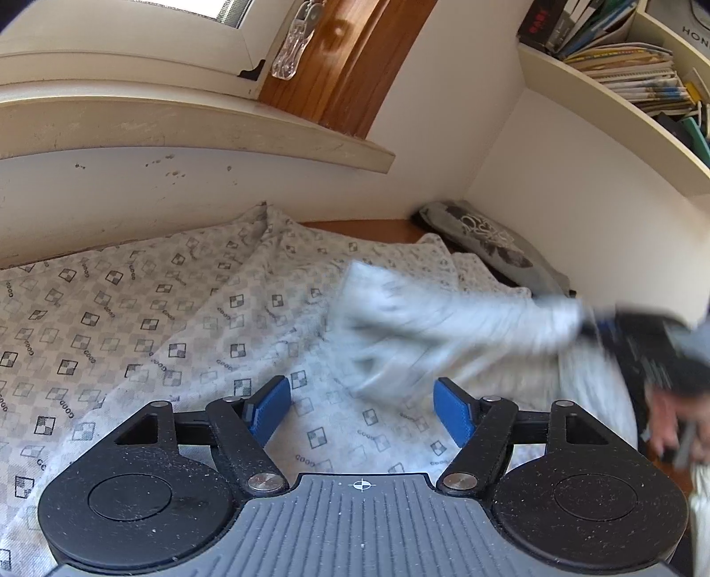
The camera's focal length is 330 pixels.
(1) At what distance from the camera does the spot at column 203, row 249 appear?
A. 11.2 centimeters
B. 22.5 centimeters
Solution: B
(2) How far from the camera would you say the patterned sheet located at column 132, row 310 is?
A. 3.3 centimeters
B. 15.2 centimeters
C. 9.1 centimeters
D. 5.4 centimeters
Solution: B
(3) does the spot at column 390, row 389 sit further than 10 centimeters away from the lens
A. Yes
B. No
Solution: A
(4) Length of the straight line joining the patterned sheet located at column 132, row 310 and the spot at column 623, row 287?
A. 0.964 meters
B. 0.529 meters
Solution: A
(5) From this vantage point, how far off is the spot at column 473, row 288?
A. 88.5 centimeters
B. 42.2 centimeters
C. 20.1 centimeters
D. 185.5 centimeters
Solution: B
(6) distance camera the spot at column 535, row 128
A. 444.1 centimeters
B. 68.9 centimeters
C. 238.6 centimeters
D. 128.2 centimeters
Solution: B
